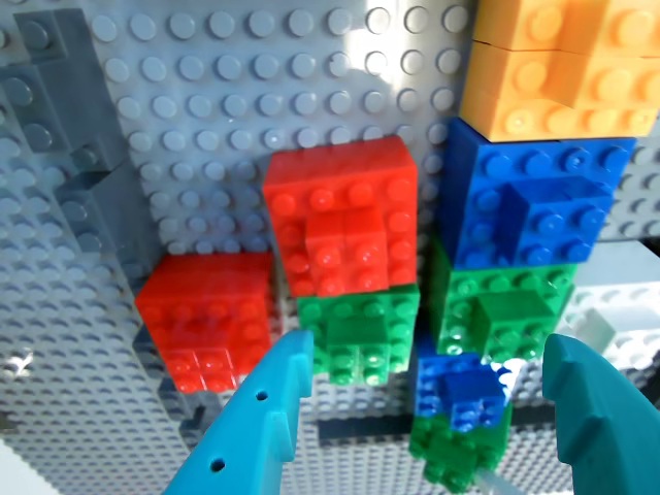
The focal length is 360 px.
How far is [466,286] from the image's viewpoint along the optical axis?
8.5 cm

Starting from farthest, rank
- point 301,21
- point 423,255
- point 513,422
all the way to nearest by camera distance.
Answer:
point 513,422 > point 423,255 > point 301,21

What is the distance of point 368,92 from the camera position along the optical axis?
0.252 ft

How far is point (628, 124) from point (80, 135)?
99 mm

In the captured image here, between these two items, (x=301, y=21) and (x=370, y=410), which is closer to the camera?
(x=301, y=21)

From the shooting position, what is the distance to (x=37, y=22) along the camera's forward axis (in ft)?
0.20

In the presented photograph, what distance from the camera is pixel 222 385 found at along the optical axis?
3.31 inches

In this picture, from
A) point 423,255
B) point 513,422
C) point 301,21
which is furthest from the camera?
point 513,422

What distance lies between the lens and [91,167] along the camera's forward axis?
0.248ft

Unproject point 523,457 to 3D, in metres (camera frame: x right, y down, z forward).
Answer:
(0.095, 0.108, 0.180)

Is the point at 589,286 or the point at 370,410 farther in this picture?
the point at 370,410

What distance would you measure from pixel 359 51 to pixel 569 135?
4.3 centimetres

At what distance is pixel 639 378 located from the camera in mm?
149

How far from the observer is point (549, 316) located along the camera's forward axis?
0.08 meters

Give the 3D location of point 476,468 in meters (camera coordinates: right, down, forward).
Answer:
(0.045, 0.072, 0.115)

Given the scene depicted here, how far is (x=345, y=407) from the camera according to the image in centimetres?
14.2

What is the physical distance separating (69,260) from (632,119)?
0.13 metres

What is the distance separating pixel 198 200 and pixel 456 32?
0.222 feet

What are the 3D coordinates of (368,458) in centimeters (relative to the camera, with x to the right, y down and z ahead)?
(1.6, 10.3, 17.2)

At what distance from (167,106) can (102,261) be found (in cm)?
5.1

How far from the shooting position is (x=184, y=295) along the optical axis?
0.08 meters

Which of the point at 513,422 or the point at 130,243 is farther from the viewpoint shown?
the point at 513,422

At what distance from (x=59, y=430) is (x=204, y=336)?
0.409ft
